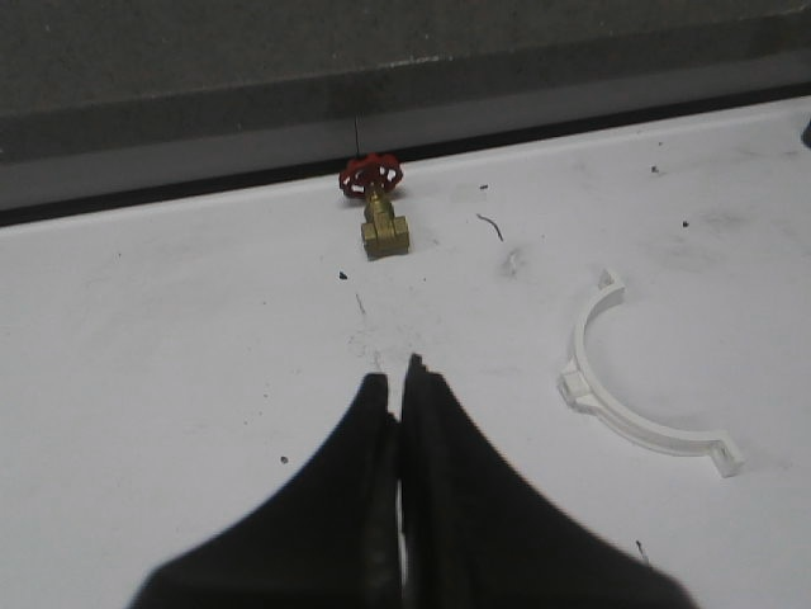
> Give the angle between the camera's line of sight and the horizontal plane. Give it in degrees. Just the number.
53
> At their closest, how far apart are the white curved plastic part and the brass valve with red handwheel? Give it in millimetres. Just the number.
134
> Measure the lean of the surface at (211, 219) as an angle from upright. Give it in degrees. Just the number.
90
